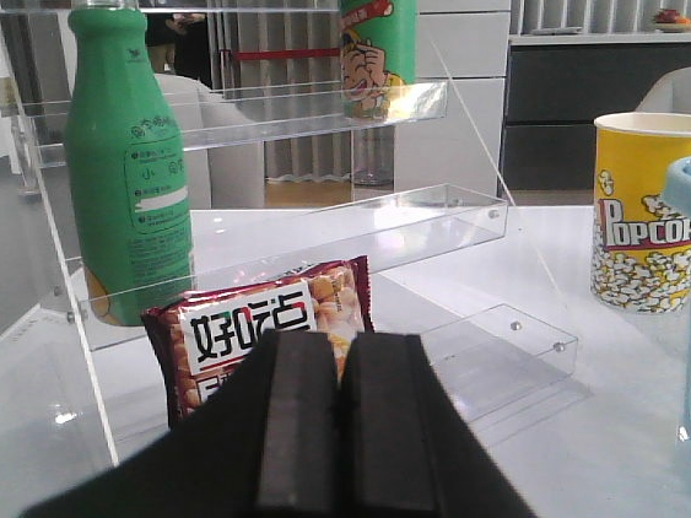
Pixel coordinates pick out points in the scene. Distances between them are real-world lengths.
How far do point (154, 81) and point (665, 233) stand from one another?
45.6cm

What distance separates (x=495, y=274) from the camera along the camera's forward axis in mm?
689

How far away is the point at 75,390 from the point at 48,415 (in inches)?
1.20

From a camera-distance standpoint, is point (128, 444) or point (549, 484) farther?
point (128, 444)

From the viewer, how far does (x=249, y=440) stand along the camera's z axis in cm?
8.1

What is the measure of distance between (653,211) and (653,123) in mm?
107

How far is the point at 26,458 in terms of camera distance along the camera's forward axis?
0.410 meters

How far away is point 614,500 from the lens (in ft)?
1.203

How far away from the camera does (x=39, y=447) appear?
42.0cm

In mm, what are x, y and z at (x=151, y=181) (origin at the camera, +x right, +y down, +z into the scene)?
(-110, -44, 340)

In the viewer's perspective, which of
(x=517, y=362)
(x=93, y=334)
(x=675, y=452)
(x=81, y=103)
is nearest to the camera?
(x=81, y=103)

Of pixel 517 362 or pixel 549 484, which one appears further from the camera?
pixel 517 362

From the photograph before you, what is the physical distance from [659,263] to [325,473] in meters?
0.566

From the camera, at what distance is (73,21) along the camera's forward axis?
317 millimetres

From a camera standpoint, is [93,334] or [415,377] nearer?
[415,377]

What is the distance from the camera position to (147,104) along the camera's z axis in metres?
0.334

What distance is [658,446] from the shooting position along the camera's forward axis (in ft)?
1.346

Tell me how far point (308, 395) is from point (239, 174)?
1707 millimetres

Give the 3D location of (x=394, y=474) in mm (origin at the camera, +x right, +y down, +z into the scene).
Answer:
(6, 27, 76)

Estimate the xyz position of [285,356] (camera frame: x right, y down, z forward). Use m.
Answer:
(-0.010, 0.017, 0.105)

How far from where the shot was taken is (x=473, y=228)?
494 millimetres

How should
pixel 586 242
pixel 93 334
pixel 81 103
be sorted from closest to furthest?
pixel 81 103 < pixel 93 334 < pixel 586 242

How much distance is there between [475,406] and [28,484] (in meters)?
0.306
